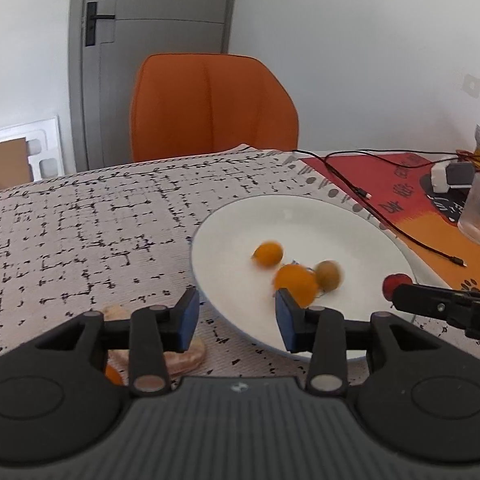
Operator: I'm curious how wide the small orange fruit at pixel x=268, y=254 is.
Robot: Something like 1.0 inches.
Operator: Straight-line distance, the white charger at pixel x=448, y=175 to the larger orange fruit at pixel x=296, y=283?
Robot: Close to 19.7 inches.
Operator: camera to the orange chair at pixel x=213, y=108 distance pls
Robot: Its depth is about 29.9 inches.
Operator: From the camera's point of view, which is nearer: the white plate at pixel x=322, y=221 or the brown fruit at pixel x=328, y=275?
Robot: The brown fruit is the nearer one.
